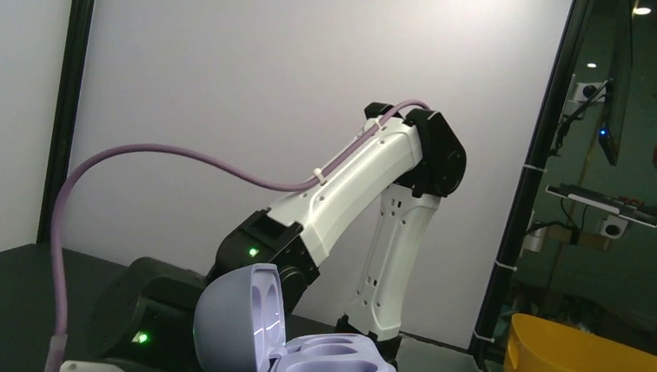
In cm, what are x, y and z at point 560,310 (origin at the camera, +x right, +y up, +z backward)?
(159.3, -85.8, -256.2)

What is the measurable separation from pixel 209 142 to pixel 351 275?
436 millimetres

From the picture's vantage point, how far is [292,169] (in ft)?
2.729

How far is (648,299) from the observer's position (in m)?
2.409

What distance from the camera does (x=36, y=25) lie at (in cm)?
76.2

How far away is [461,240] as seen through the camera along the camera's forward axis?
0.795 meters

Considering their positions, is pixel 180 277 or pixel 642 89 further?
pixel 642 89

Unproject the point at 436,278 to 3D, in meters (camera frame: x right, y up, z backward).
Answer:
(0.233, -0.199, -0.812)

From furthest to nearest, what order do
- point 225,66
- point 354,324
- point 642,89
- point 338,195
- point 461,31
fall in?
point 642,89 > point 225,66 > point 461,31 > point 354,324 > point 338,195

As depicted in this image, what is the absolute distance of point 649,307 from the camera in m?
2.414

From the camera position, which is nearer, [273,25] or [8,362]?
[8,362]

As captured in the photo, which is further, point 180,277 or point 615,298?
point 615,298

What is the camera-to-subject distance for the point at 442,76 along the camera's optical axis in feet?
2.505

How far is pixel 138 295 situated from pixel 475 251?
0.697m

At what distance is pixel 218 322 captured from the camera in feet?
0.277

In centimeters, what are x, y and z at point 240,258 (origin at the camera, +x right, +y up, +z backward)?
(-7.5, -6.1, -32.2)

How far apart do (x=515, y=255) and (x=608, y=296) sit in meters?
2.347

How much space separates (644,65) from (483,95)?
7.343ft

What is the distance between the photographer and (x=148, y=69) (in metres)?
0.853

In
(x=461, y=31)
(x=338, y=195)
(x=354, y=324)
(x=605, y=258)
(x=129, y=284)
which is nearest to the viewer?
(x=129, y=284)

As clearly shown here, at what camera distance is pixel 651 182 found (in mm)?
2276

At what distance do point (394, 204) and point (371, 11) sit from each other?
48.6 cm

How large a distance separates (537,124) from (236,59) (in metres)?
0.639
